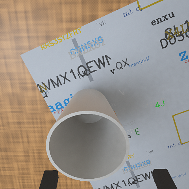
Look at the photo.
fingertips—the cup distance, in centimeters? A rough figure will do. Reply in plain English.
Answer:
10 cm from the fingertips.
